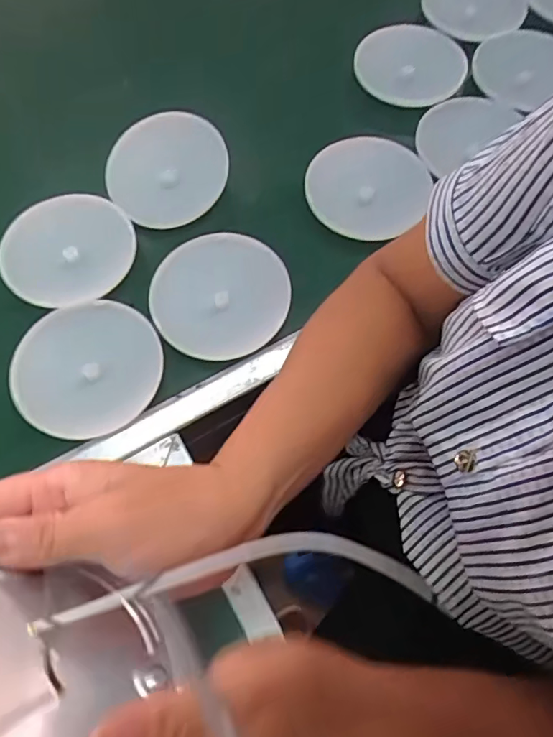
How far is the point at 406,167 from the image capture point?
493 millimetres

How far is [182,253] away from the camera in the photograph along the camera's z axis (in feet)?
1.454

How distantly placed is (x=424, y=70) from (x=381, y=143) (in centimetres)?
12.4

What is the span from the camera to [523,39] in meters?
0.555

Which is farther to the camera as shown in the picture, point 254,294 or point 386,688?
point 254,294

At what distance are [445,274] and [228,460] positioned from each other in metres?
0.167

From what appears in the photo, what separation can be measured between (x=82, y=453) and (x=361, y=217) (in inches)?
12.57

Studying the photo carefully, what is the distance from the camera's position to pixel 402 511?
1.233 feet

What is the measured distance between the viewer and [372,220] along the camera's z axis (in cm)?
49.9

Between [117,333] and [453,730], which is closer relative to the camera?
[453,730]

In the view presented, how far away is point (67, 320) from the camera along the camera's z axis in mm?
418

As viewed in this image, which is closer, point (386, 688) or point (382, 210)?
point (386, 688)

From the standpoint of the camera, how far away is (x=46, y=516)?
0.215 meters

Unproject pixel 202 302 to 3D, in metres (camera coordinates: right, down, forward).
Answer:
(-0.061, -0.054, 0.434)

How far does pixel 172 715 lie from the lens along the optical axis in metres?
0.172

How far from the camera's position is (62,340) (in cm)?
41.3

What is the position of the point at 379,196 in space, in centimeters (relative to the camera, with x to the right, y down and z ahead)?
(9.6, -16.0, 49.2)

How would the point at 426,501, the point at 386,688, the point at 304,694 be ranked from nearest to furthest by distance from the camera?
1. the point at 304,694
2. the point at 386,688
3. the point at 426,501

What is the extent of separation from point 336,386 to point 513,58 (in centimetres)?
46.3

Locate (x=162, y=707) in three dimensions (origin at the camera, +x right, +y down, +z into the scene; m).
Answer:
(-0.037, 0.110, 0.173)

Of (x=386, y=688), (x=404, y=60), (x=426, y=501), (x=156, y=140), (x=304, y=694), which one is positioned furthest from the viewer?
(x=404, y=60)

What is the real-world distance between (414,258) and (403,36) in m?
0.330

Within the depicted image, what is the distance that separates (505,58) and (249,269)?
36.6cm
